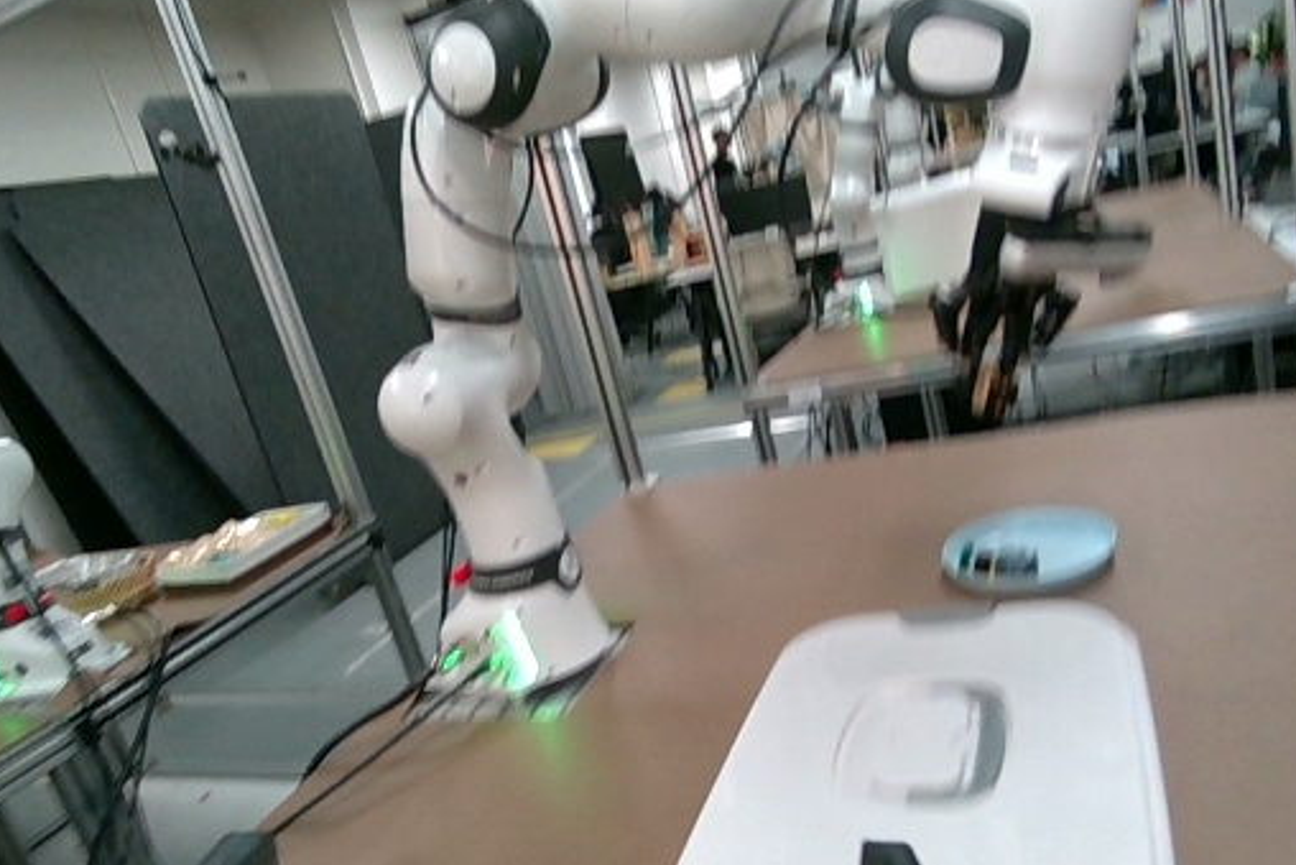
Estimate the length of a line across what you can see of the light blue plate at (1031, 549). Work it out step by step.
Real size ~ 17.9 cm
Opposite edges: (942, 552), (1113, 552)
Apparent size = 1113 - 942 = 171 px
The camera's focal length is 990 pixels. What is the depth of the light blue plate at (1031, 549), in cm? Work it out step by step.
Distance from the camera = focal length * real size / apparent size = 990 * 17.9 / 171 = 103.6 cm
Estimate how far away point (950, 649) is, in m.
0.631
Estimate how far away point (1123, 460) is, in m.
1.292
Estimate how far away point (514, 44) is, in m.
0.837
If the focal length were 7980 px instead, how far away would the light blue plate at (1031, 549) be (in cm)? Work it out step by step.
Distance from the camera = focal length * real size / apparent size = 7980 * 17.9 / 171 = 835.3 cm
